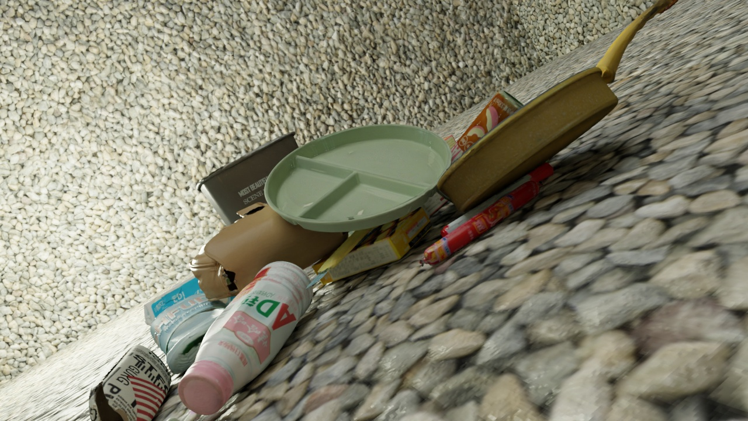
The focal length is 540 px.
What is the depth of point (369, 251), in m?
0.654
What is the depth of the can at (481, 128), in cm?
68.4
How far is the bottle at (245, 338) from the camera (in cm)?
51.4
